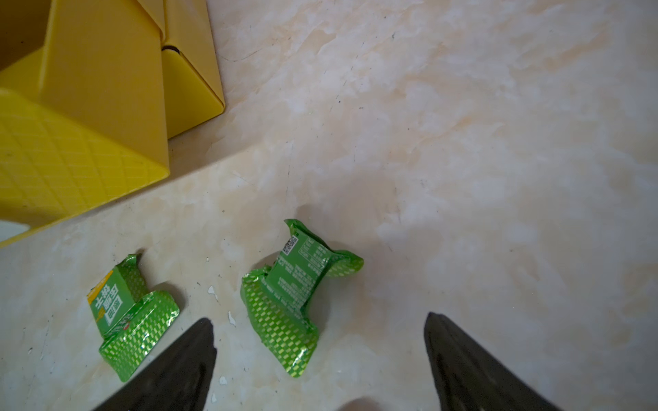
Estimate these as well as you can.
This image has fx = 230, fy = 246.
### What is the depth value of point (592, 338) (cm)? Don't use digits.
thirteen centimetres

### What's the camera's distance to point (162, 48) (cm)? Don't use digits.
seventeen centimetres

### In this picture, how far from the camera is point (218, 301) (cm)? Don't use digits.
eighteen centimetres

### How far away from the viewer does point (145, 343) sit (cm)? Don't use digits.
eighteen centimetres

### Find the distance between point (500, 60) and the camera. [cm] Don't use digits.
nineteen centimetres

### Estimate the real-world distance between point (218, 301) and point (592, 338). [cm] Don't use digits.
twenty-four centimetres

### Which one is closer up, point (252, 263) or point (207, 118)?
point (252, 263)

